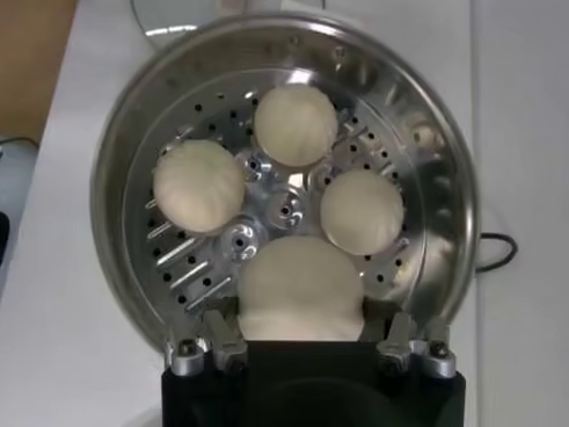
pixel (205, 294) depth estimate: 31.6 cm
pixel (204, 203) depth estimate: 29.6 cm
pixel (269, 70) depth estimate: 37.2 cm
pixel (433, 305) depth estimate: 29.9 cm
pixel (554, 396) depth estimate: 50.8 cm
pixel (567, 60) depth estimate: 63.6 cm
